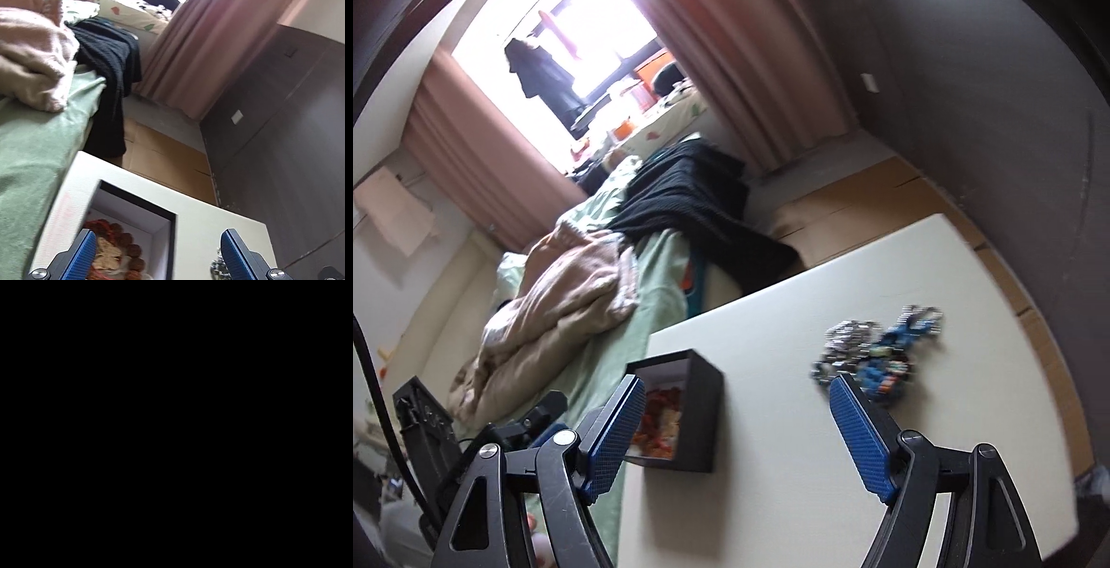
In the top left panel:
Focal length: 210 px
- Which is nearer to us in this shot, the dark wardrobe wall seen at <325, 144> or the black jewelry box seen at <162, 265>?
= black jewelry box
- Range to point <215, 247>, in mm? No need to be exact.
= 303
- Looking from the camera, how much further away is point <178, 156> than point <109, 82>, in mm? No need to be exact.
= 682
